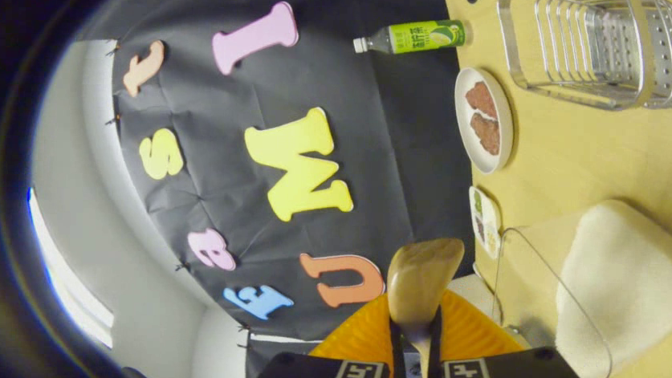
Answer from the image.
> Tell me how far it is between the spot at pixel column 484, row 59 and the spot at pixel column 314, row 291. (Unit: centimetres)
106.6 cm
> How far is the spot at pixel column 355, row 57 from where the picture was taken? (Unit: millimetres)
621 mm
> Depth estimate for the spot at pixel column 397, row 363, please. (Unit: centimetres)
6.6 cm
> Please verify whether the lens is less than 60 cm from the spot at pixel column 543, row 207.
Yes
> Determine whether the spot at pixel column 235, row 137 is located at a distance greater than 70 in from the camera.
No
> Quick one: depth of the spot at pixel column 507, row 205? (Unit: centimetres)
43.1 cm
